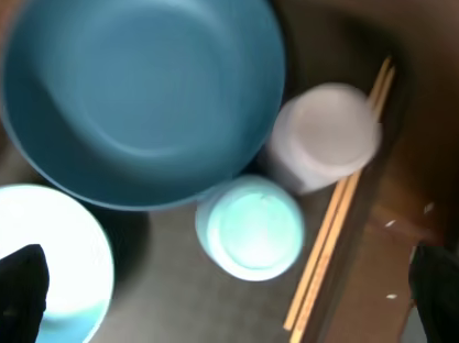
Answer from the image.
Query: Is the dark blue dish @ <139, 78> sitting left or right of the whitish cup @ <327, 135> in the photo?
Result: left
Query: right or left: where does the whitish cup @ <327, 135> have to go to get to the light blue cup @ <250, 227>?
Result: left
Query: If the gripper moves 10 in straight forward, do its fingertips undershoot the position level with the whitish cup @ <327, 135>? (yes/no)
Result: no
